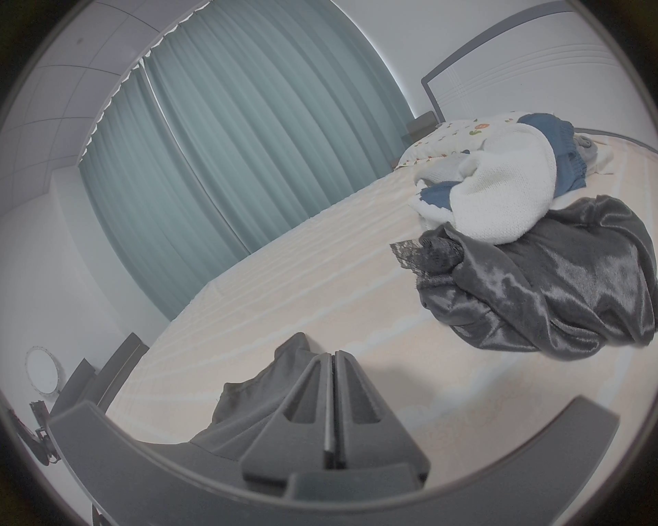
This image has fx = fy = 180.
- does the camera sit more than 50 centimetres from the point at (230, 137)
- yes
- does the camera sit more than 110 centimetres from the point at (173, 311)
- yes
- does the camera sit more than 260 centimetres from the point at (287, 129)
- no
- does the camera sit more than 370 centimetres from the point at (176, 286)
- no
